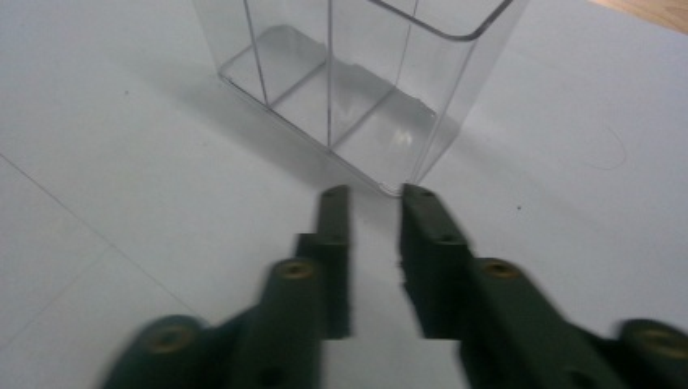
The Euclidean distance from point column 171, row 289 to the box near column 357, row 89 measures 12cm.
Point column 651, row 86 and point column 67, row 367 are 32cm apart.
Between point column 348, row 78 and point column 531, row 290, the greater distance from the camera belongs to point column 348, row 78.
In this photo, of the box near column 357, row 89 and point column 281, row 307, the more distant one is the box near column 357, row 89.
